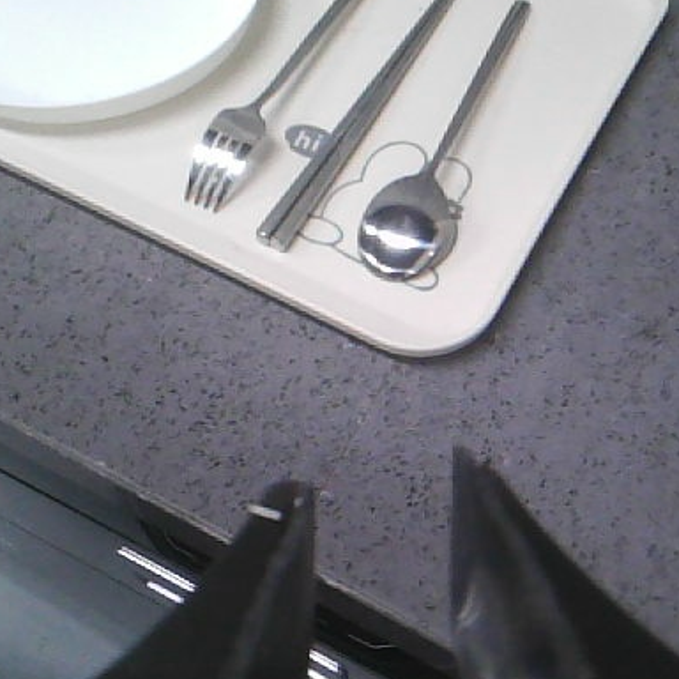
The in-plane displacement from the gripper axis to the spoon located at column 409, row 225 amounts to 11 mm to the right and 28 mm down.
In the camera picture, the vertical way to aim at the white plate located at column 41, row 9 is up.
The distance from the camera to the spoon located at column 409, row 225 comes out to 370 mm.
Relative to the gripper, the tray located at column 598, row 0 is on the right.
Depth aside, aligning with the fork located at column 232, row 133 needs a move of 66 mm to the left and 7 mm up.
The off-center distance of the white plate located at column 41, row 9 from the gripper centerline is 172 mm to the left.
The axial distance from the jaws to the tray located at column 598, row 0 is 376 mm.
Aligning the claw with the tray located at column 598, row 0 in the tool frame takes 110 mm to the right and 59 mm up.
